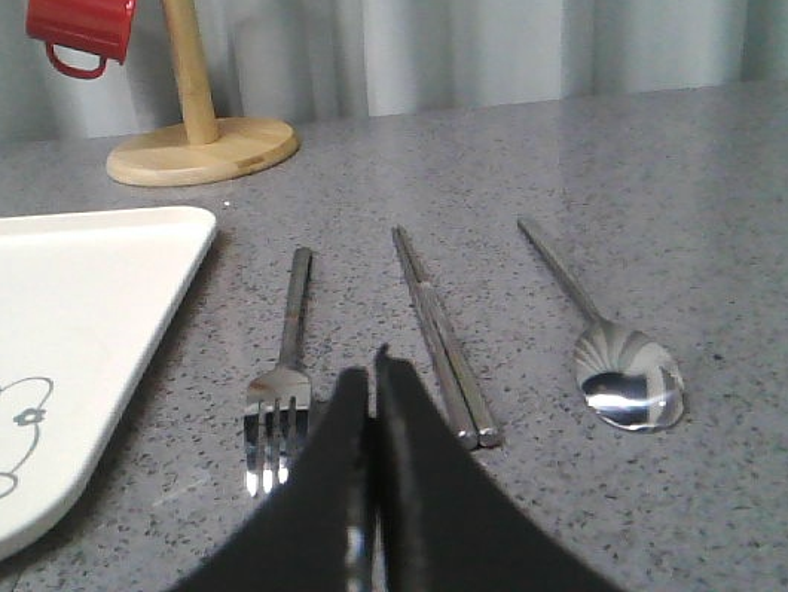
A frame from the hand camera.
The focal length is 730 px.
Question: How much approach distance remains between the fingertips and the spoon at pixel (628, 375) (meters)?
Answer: 0.131

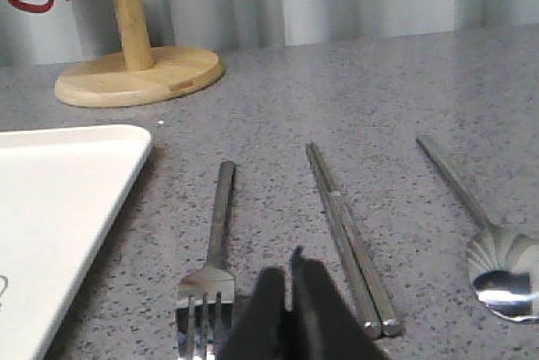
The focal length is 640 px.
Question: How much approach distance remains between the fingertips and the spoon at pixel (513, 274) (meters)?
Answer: 0.131

